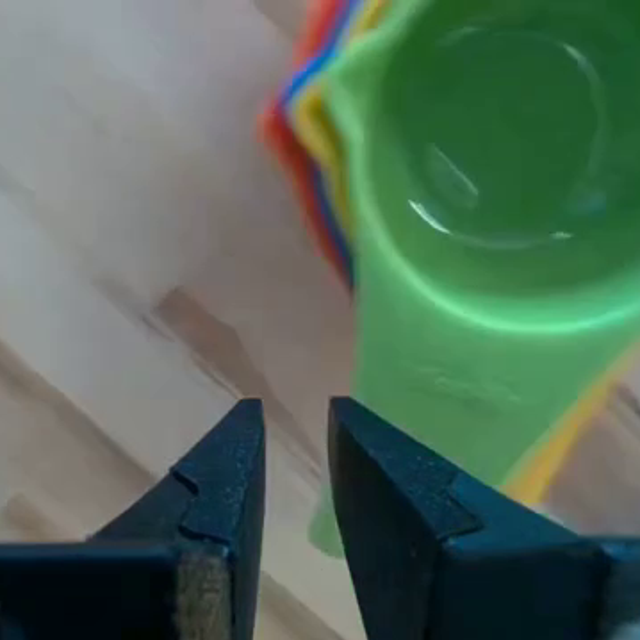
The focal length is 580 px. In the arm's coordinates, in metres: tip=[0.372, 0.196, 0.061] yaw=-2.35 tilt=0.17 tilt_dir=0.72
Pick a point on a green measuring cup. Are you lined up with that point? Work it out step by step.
Green measuring cup: pixel (557, 170)
Where the gripper would land: (320, 311)
Offset right in the picture ≈ 0.058 m
Offset up in the picture ≈ 0.041 m
Picture right, in the arm's axes = (cos(yaw), sin(yaw)) = (cos(-2.35), sin(-2.35)) = (-0.703, -0.711)
Picture up, in the arm's axes = (-sin(yaw), cos(yaw)) = (0.711, -0.703)
Move = offset right · picture right + offset up · picture up = 0.058 · (-0.703, -0.711) + 0.041 · (0.711, -0.703) = (-0.012, -0.070) m
New position = tip + move = (0.372, 0.196) + (-0.012, -0.070) = (0.360, 0.126) m
Length of the move = √((-0.012)² + (-0.070)²) = 0.071 m
Lined up (within 0.02 m)? 0.071 ≥ 0.02, so no
